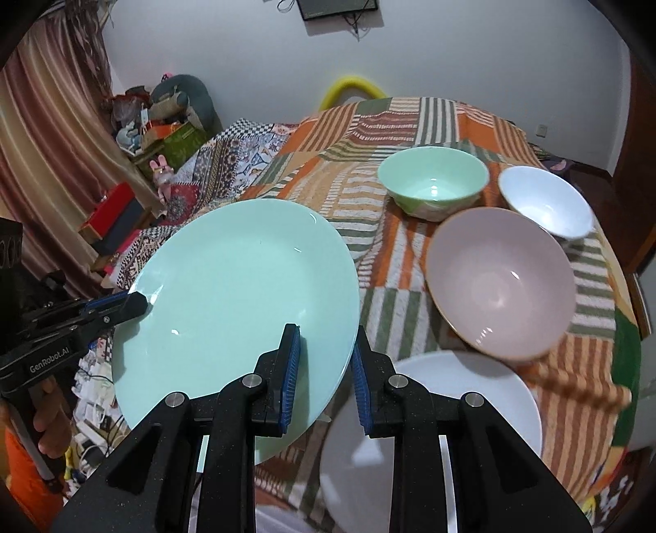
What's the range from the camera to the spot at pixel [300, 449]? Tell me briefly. Relative to the camera, the spot at pixel [300, 449] sits at a depth of 0.190 meters.
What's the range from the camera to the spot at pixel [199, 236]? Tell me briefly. Relative to the camera, the spot at pixel [199, 236] sits at a depth of 0.175 meters.
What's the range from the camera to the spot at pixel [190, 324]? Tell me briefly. Relative to the camera, the spot at pixel [190, 324] sits at a depth of 0.150 meters.
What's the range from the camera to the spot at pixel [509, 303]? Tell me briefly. Relative to the camera, the spot at pixel [509, 303] sits at a depth of 0.203 meters.
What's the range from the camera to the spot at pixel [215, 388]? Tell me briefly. Relative to the camera, the spot at pixel [215, 388] sits at a depth of 0.124 meters.
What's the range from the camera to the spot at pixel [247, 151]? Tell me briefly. Relative to the camera, the spot at pixel [247, 151] sits at a depth of 0.815 meters.
